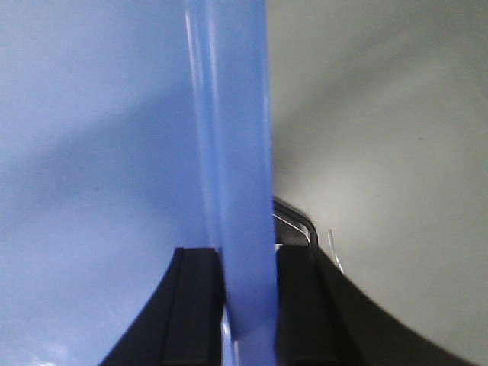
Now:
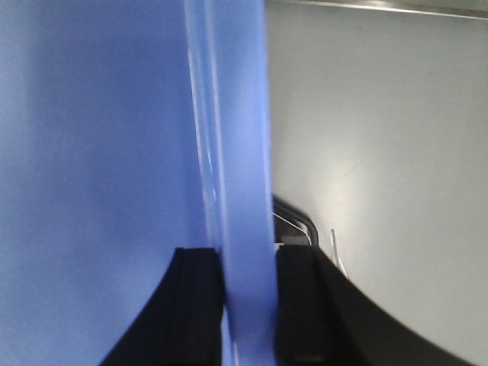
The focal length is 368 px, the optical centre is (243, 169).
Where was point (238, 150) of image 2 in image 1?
[239, 150]
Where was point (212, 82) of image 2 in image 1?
[214, 84]
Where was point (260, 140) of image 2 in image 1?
[261, 141]
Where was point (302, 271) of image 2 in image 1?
on the gripper
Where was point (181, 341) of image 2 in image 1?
on the gripper
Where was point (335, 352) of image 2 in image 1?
on the gripper
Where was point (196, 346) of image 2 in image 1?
on the gripper
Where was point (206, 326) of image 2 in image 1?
on the gripper
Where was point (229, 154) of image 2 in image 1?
[230, 154]
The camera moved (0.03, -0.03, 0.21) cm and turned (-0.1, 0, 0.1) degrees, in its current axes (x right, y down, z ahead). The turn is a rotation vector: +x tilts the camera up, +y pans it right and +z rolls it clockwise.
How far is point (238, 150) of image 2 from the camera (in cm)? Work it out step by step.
In image 1: (239, 150)
Lens distortion: small
With the camera's turn undone = (239, 150) rotated by (0.1, 0, -0.1) degrees = (239, 149)
Disparity in x = 239 - 238 = 1 px, too small to triangulate
Estimated depth ≈ 9.9 cm
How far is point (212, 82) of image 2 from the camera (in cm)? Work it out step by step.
In image 1: (214, 84)
Lens distortion: small
With the camera's turn undone = (214, 84) rotated by (0.1, 0, -0.1) degrees = (214, 83)
Disparity in x = 214 - 212 = 2 px, too small to triangulate
Estimated depth ≈ 9.9 cm
